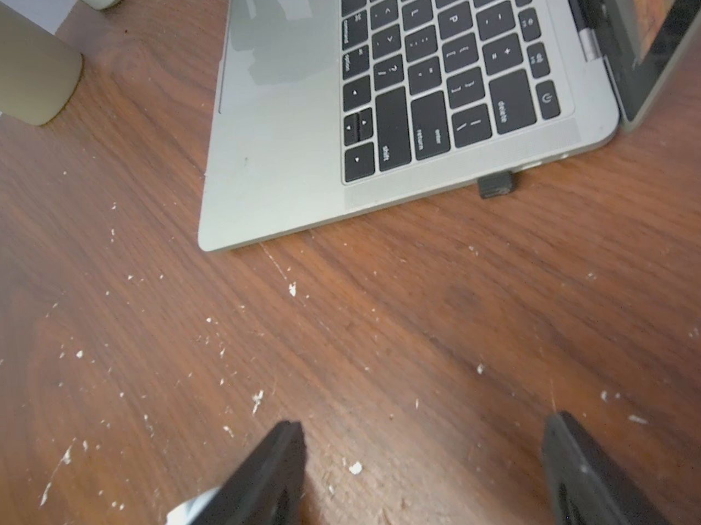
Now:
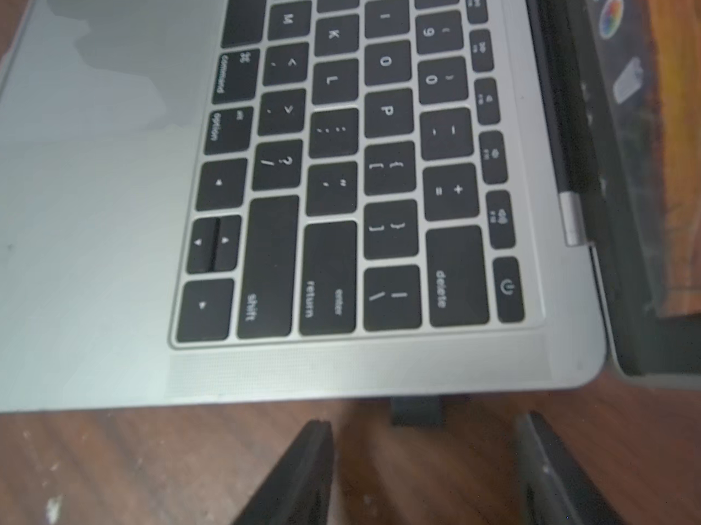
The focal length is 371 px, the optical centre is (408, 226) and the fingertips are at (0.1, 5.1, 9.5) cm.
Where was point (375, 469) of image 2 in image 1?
[473, 230]
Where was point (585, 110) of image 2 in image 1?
out of view
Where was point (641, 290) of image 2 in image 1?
[630, 57]
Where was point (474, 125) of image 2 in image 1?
[514, 8]
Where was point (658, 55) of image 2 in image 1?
out of view
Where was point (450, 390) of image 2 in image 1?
[514, 166]
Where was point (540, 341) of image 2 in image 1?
[572, 122]
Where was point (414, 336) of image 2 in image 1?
[487, 142]
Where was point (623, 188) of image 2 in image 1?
[615, 1]
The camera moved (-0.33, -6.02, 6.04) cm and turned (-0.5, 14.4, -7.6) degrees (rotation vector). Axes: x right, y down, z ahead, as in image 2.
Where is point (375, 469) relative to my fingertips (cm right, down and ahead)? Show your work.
Same point in image 1: (473, 230)
Lens distortion: small
Corrected for the turn = (473, 230) rotated by (0.5, -14.4, 7.6) degrees = (378, 229)
Disparity in y = 229 − 469 = -240 px
Pixels from centre = 229 − 226 = 3 px
Depth = (focal length × move down − pixels from centre × move ahead) ÷ disparity = (371 × (-6.02) − 3 × 6.04) ÷ (-240) = (-2233.42 − 18.12) ÷ (-240) = -2251.54 ÷ (-240) = 9.4 cm
Right of the camera ≈ -0.8 cm
Down from the camera ≈ 5.7 cm
Offset = (right, down, depth) − fingertips = (-0.8, 5.7, 9.4) − (0.1, 5.1, 9.5) = (-0.9, 0.6, -0.1) cm
Would closing now pinch that exact spot? yes
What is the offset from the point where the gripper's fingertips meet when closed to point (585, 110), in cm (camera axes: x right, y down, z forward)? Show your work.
Same point in image 1: out of view, so can't triangulate
Estimated depth ≈ 10.4 cm
Right of the camera ≈ 4.9 cm
Down from the camera ≈ -3.1 cm
Offset = (right, down, depth) − fingertips = (4.9, -3.1, 10.4) − (0.1, 5.1, 9.5) = (4.8, -8.2, 0.9) cm
Would closing now pinch that exact spot? no
